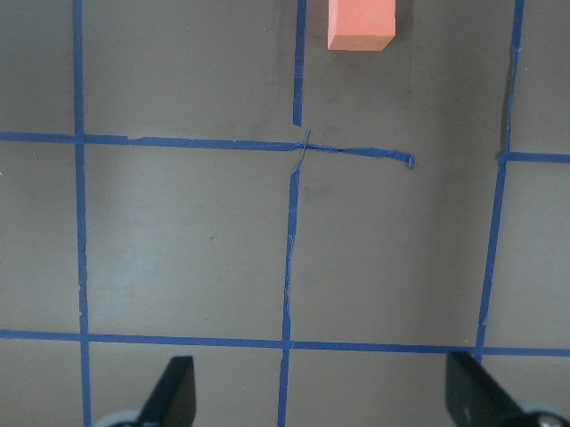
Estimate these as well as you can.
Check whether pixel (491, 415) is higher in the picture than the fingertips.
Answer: no
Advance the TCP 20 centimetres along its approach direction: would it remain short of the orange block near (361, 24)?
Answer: yes
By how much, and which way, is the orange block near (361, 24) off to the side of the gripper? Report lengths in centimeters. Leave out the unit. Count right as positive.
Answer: +5.7
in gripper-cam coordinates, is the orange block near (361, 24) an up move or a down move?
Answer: up
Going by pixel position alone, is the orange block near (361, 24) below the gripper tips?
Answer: no
